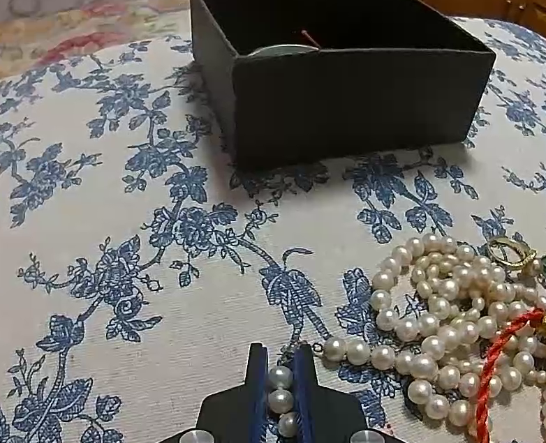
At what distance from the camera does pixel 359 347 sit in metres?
0.13

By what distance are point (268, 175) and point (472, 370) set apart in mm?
117

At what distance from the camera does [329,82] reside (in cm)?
16.7

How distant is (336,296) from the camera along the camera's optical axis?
0.15 meters

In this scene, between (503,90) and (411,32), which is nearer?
(411,32)

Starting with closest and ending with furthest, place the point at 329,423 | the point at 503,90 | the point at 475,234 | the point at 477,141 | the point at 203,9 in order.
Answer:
the point at 329,423 → the point at 475,234 → the point at 203,9 → the point at 477,141 → the point at 503,90

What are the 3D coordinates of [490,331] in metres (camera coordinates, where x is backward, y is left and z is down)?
(-0.130, -0.075, 0.037)

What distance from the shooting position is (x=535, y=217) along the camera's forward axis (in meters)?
0.18

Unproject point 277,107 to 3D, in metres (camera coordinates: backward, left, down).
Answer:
(-0.169, -0.002, -0.046)

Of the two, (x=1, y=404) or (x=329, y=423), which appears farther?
(x=1, y=404)

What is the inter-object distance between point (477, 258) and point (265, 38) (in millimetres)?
192

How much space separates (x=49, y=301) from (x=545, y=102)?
1.108ft

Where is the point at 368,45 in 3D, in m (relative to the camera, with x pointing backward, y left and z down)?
(-0.282, -0.066, -0.125)

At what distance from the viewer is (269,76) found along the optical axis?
0.16 m

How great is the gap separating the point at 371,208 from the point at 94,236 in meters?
0.12

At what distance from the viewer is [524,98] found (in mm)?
270

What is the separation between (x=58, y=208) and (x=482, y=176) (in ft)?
0.67

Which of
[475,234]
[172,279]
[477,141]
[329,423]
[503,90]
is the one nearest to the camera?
[329,423]

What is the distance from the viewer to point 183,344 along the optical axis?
0.13 m

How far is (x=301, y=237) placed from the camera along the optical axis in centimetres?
16.7

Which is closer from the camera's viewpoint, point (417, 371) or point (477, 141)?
point (417, 371)

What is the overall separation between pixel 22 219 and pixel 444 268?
0.585ft

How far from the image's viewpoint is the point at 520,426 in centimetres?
11.3
